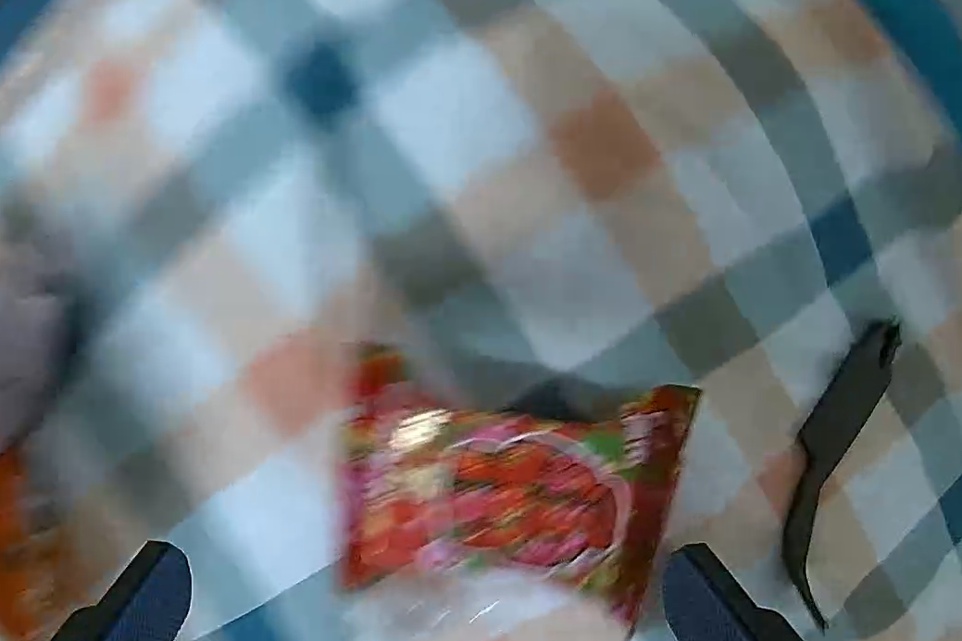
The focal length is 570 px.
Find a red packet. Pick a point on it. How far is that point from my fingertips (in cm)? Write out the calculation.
Where the fingertips would meet: at (429, 542), depth ≈ 12.9 cm
Red packet: at (504, 487), depth ≈ 15.4 cm
Ahead = object depth - fingertip depth = 15.4 - 12.9 = 2.5 cm
Right of the fingertips ≈ 2.1 cm
Down from the fingertips ≈ -0.8 cm
Straight-line distance = sqrt(ahead^2 + right^2 + down^2) = sqrt(2.5^2 + 2.1^2 + (-0.8)^2) = 3.4 cm
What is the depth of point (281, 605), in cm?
17.0
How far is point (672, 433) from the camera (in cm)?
15.2
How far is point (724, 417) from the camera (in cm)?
16.2
